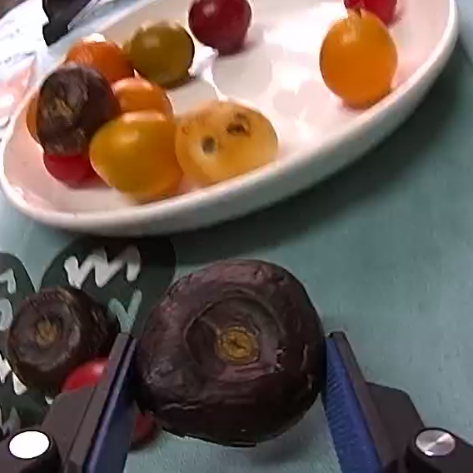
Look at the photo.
**How far is the round yellow tomato at (359,55) from me, looking through this camera?**
Around 0.200 m.

**What width must the gripper clear to close on the dark brown wrinkled round fruit at (230,355)?**
Around 0.043 m.

**For the log: distance between the round yellow tomato at (359,55) and the dark brown wrinkled round fruit at (230,355)?**
Around 0.142 m.

**How far does the dark brown wrinkled round fruit at (230,355) lie from the point of view of this shot?**
Around 0.110 m.

